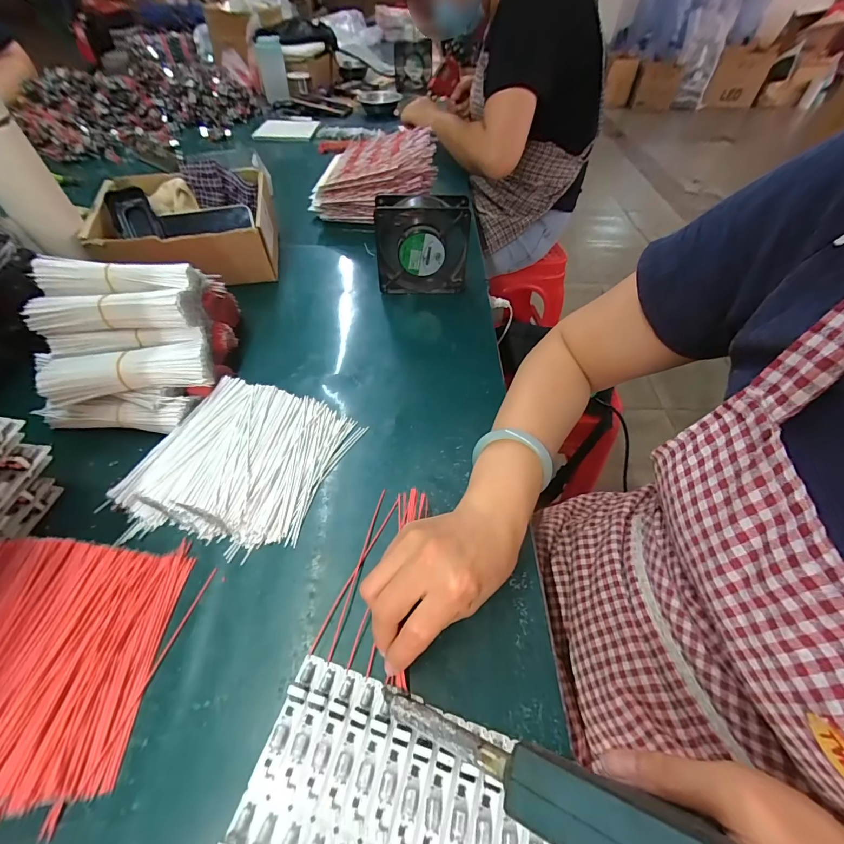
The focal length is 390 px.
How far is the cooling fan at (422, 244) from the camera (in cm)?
52.7
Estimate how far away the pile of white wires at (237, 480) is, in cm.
37.5
